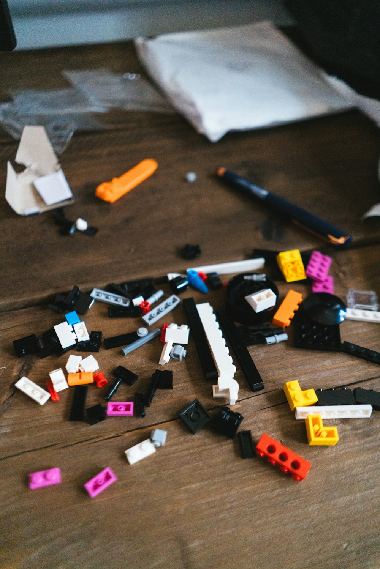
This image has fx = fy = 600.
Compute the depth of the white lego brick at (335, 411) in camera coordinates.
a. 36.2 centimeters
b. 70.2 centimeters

a

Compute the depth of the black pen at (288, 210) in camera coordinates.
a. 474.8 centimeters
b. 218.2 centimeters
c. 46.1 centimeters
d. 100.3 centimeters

c

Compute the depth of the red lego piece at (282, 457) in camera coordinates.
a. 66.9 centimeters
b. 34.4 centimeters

b

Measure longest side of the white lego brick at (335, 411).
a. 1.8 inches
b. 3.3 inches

a

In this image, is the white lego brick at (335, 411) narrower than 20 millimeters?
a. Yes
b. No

a

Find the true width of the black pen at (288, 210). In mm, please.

10 millimeters.

